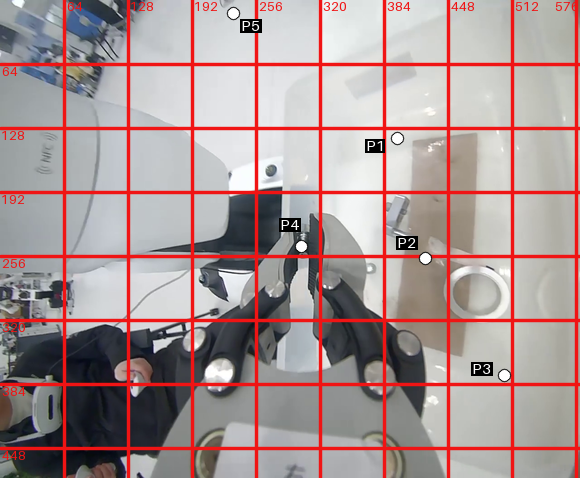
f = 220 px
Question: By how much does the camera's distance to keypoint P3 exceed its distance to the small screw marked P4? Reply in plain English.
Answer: About 5.5 cm further away.

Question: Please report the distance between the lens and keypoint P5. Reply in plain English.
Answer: Keypoint P5 sits about 163.0 cm away.

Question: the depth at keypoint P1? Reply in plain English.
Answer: Somewhere near 24.7 cm.

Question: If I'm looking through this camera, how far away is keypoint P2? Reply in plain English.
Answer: Roughly 22.4 cm from the viewpoint.

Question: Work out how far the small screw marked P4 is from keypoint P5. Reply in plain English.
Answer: roughly 233.7 cm

